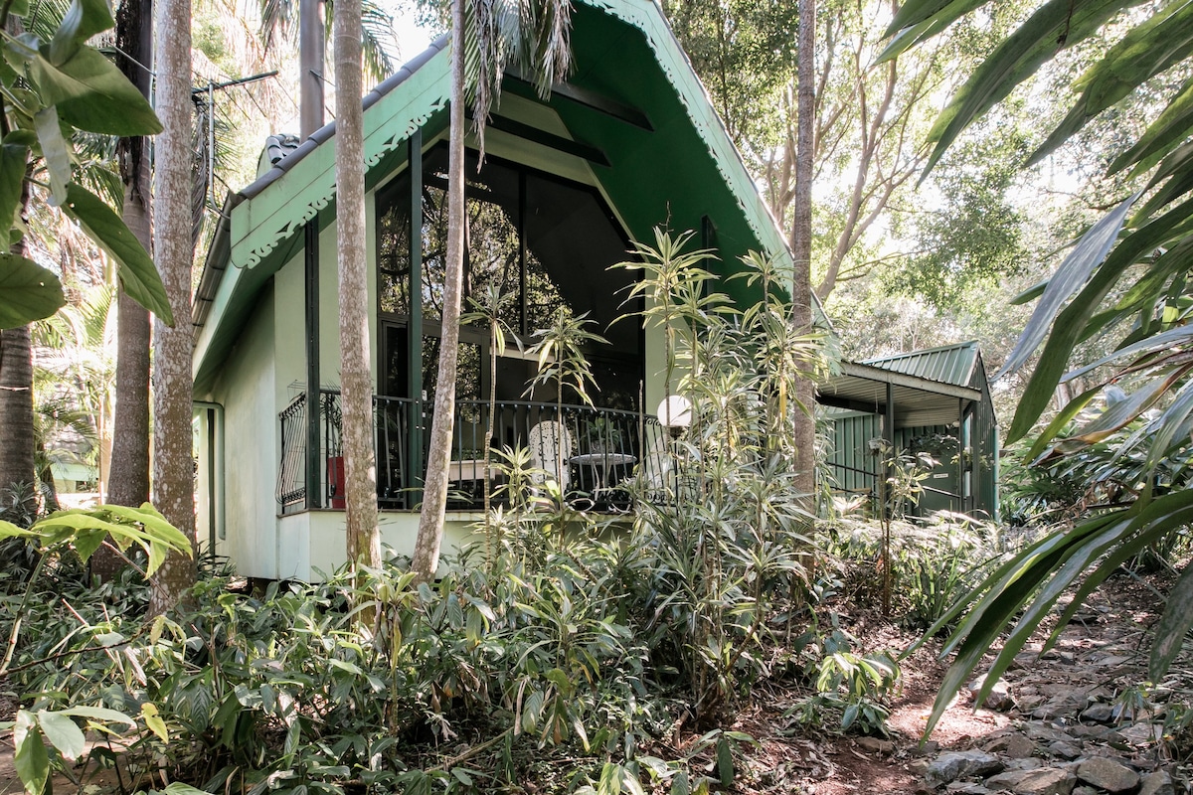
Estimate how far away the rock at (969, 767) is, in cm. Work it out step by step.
Edges: (925, 775), (1000, 759)
Actual size ≈ 35.5 cm
Apparent size = √((1000 − 925)² + (775 − 759)²) = 77 px
Focal length ≈ 770 px
Distance from the camera = focal length × actual size ÷ apparent size = 770 × 35.5 ÷ 77 = 355.0 cm
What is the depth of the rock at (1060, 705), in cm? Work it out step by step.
Edges: (1032, 712), (1089, 700)
Actual size ≈ 32.3 cm
Apparent size = √((1089 − 1032)² + (712 − 700)²) = 58 px
Distance from the camera = focal length × actual size ÷ apparent size = 770 × 32.3 ÷ 58 = 428.8 cm
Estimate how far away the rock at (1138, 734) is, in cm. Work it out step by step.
Edges: (1121, 736), (1162, 726)
Actual size ≈ 19.6 cm
Apparent size = √((1162 − 1121)² + (736 − 726)²) = 42 px
Distance from the camera = focal length × actual size ÷ apparent size = 770 × 19.6 ÷ 42 = 359.3 cm
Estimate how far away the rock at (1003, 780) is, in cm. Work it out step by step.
Edges: (984, 781), (1025, 776)
Actual size ≈ 18.1 cm
Apparent size = √((1025 − 984)² + (781 − 776)²) = 41 px
Distance from the camera = focal length × actual size ÷ apparent size = 770 × 18.1 ÷ 41 = 339.9 cm
